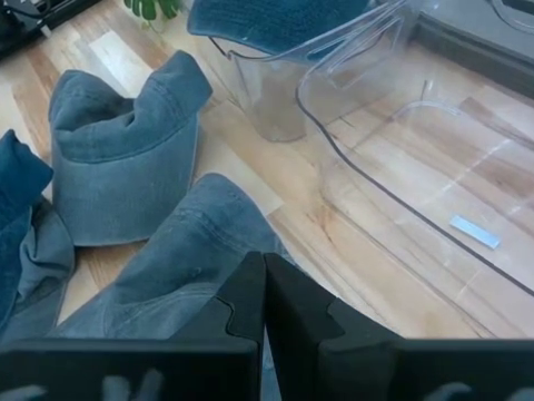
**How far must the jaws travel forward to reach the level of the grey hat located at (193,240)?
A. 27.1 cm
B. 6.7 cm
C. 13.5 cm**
C

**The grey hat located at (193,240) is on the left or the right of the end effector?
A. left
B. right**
A

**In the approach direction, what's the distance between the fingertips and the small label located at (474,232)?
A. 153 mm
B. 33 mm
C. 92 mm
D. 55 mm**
A

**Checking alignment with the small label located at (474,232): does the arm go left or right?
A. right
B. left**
A

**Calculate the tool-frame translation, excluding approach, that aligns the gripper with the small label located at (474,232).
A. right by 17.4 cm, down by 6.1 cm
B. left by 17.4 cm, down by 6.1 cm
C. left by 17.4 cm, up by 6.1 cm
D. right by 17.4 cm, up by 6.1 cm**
A

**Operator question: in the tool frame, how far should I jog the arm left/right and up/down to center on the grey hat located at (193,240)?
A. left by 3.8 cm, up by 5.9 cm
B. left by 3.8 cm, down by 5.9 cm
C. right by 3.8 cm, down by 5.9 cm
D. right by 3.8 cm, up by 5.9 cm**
B

